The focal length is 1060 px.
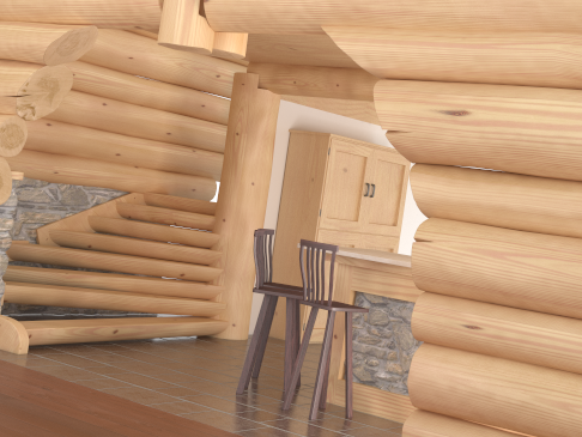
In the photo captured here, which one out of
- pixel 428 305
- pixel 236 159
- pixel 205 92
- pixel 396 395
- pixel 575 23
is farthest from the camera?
pixel 205 92

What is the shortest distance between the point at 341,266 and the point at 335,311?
29.0 inches

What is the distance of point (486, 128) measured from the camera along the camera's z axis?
240 inches

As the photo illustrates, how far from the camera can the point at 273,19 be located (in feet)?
23.9

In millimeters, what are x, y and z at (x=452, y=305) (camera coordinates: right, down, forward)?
(956, 518, 6258)

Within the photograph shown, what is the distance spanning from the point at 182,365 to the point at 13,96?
9.04 ft

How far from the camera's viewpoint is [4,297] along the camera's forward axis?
9.75 meters

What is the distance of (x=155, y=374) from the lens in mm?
8969

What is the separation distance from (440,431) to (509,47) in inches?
90.1

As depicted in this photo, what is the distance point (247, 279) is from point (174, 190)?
164cm

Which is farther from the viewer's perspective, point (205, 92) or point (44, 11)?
point (205, 92)

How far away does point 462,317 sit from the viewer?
6173 mm

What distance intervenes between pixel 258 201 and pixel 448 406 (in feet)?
19.1

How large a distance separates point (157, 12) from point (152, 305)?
388 cm

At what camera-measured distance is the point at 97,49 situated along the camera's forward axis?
1141cm

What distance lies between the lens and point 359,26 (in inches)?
271

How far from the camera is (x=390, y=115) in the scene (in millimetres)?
6491

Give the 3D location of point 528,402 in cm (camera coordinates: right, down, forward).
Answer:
(132, 102, 584)

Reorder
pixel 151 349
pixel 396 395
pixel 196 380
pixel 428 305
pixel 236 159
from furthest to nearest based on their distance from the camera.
pixel 236 159 > pixel 151 349 > pixel 196 380 > pixel 396 395 > pixel 428 305

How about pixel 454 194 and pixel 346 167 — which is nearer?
pixel 454 194

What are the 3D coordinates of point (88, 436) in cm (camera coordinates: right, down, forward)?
(-124, 133, 659)

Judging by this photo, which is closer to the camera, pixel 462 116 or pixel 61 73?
pixel 462 116

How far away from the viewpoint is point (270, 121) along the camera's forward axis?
11.7 metres
